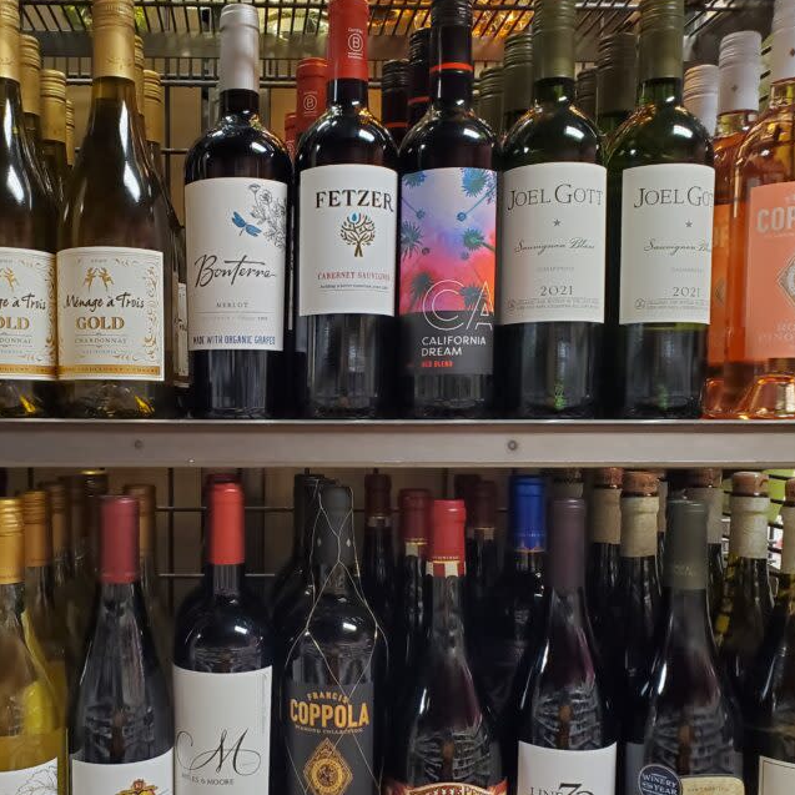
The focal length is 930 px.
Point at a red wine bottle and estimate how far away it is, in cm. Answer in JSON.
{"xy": [222, 718], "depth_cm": 65.1}
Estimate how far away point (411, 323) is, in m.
0.634
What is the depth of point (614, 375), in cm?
65.2
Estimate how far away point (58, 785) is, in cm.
67.4
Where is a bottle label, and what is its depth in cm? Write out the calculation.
Location: (447, 270)
Edges: (444, 370), (449, 167)
Span in pixels = sqrt((449 - 444)^2 + (370 - 167)^2) = 203 px
Real span ≈ 13.6 cm
Distance = focal length * real span / span in pixels = 930 * 13.6 / 203 = 62.3 cm
